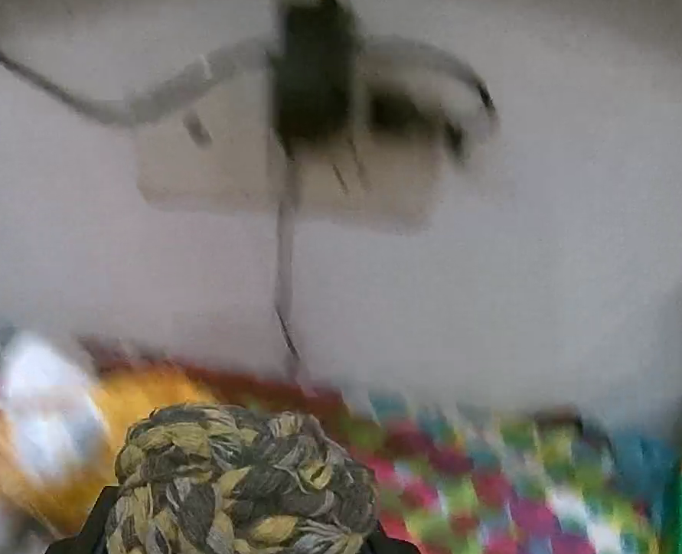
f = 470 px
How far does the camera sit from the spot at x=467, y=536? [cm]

Somewhere near 20.7 cm.

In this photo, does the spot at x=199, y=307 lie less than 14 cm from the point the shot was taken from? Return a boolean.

false

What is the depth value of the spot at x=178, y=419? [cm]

Estimated at 8.4 cm.

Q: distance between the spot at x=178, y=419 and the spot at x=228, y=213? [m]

Estimated: 0.202 m.

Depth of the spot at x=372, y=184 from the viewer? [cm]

Depth: 25.1 cm.

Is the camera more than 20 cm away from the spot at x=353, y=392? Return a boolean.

true

